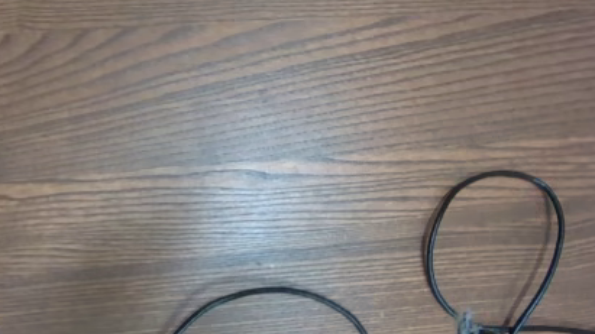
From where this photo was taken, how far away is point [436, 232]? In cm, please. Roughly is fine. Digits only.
41
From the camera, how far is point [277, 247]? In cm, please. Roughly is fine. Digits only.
38
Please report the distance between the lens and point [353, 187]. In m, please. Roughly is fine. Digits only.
0.40
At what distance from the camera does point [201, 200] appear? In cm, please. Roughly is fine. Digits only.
37
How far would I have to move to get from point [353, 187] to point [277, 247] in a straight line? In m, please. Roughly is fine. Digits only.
0.08
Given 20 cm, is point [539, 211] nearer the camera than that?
Nope.
